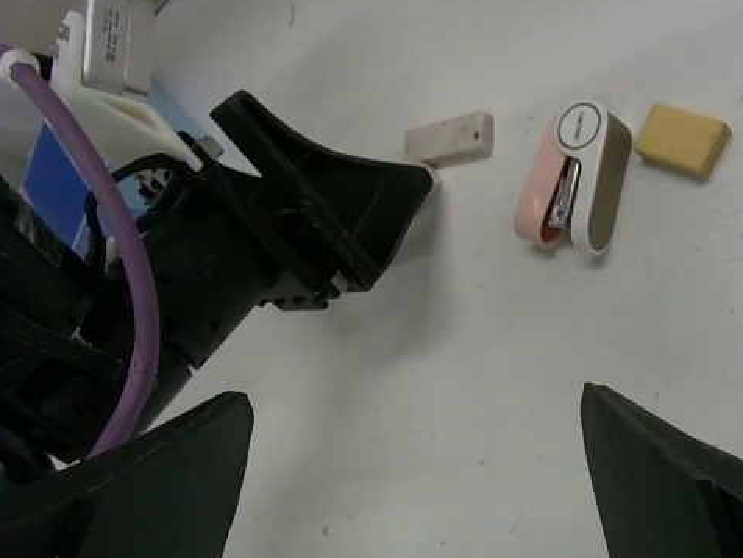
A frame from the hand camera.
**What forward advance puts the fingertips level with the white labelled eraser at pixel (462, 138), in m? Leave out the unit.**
0.202

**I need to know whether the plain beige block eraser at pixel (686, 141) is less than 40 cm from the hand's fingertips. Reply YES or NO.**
YES

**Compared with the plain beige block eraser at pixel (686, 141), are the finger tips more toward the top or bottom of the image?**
bottom

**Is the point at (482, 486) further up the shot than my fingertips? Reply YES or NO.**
NO

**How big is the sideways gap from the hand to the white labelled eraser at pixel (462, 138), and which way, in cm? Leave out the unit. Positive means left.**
-2.0

